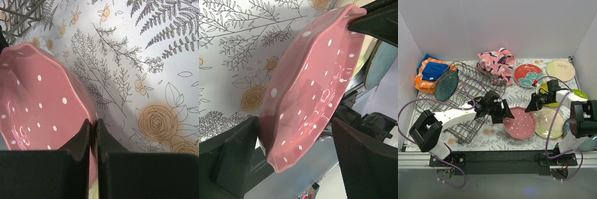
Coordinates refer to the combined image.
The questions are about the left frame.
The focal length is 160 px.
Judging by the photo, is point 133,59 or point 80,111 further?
point 133,59

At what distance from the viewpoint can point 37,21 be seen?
325 mm

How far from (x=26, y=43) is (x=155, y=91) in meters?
0.141

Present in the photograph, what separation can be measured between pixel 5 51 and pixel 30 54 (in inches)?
1.49

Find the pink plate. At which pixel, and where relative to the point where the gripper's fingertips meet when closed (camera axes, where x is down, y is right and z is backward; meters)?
(33, 108), offset (-0.009, -0.081, -0.059)

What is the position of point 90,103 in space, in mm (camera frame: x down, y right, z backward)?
(4, -8, -145)

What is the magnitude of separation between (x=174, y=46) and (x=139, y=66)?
0.134 ft

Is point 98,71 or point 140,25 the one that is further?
point 98,71

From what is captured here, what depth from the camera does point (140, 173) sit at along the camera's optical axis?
1.22 inches

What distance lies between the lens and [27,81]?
19.9cm

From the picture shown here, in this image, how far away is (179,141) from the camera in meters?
0.162

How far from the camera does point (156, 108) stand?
0.576 feet

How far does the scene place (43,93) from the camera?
7.37 inches

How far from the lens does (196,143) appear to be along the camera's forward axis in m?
0.152

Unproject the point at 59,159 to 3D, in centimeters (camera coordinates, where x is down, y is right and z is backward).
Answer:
(1.2, -0.8, -3.3)

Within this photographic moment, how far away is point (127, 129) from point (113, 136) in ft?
0.077

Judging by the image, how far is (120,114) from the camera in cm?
20.7

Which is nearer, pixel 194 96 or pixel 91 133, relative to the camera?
pixel 91 133
